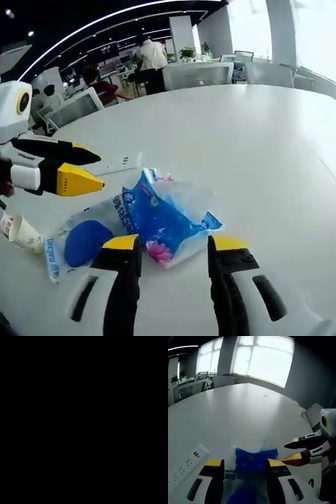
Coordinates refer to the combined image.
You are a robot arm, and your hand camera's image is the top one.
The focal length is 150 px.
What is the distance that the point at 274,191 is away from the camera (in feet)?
0.729

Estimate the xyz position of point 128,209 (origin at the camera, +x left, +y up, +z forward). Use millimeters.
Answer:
(61, -63, 217)

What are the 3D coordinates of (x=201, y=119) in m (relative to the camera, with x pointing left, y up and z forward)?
(-0.106, 0.155, 0.454)

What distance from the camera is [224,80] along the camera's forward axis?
0.786 meters

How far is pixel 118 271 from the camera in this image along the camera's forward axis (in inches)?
2.39

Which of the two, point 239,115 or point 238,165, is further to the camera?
point 239,115

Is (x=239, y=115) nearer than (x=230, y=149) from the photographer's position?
No

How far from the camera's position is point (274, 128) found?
35.8cm

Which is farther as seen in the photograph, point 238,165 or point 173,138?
point 173,138

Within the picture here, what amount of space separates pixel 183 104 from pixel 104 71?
119.83 inches

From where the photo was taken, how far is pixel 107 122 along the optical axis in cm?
62.3

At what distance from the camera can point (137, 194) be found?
223 millimetres

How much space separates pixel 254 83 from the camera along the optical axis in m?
0.795

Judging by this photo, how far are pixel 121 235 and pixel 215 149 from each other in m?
0.270

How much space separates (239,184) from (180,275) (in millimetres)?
185

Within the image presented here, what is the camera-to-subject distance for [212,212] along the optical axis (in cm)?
22.7

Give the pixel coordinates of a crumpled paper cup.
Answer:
(22, 233)

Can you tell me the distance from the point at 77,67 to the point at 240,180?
3876 millimetres
